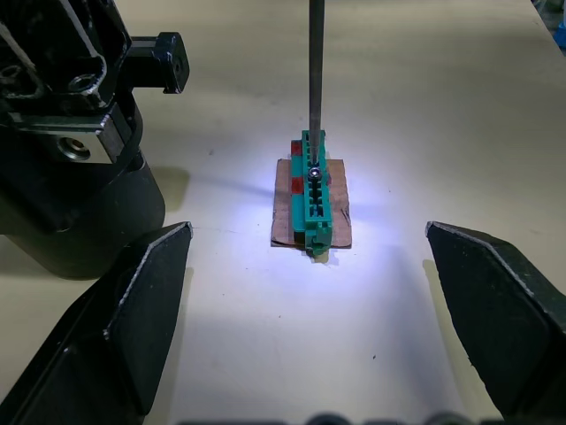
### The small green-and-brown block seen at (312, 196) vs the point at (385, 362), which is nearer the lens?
the point at (385, 362)

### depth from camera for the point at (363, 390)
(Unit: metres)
0.086 m

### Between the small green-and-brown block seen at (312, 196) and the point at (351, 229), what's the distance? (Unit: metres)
0.017 m

